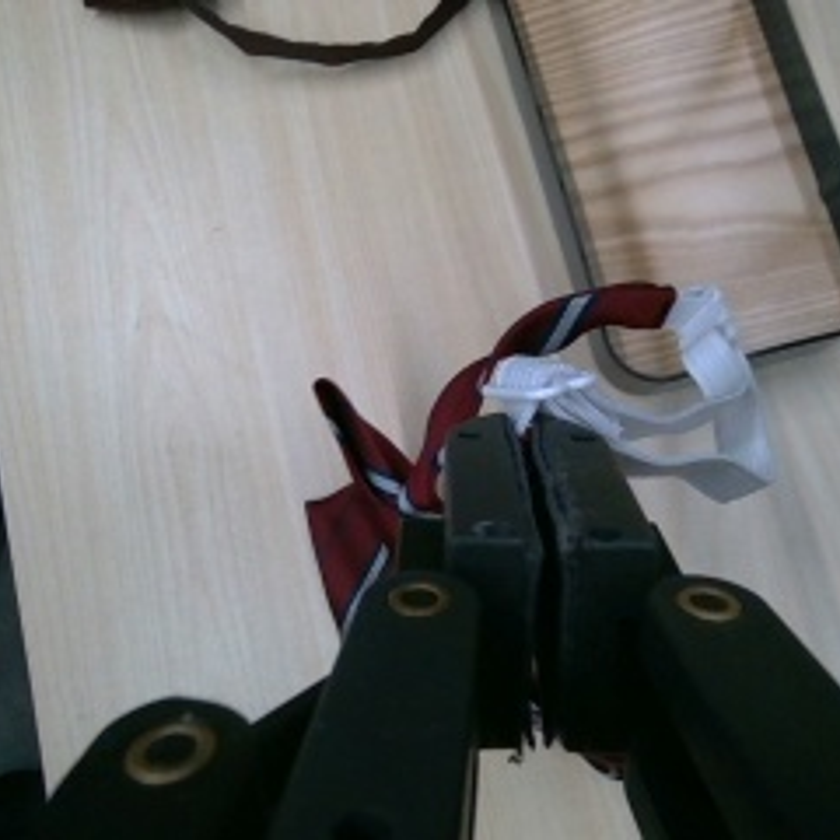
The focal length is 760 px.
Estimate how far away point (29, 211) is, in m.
0.30
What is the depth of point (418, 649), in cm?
6.3
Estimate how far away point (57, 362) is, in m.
0.29
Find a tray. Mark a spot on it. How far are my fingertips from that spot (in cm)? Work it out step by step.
Where the fingertips would meet: pixel (503, 464), depth ≈ 11.2 cm
Tray: pixel (701, 173), depth ≈ 28.2 cm
Forward = object depth - fingertip depth = 28.2 - 11.2 = 17.0 cm
Right of the fingertips ≈ 8.7 cm
Down from the fingertips ≈ -9.8 cm
Total distance = sqrt(forward^2 + right^2 + down^2) = sqrt(17.0^2 + 8.7^2 + (-9.8)^2) = 21.5 cm
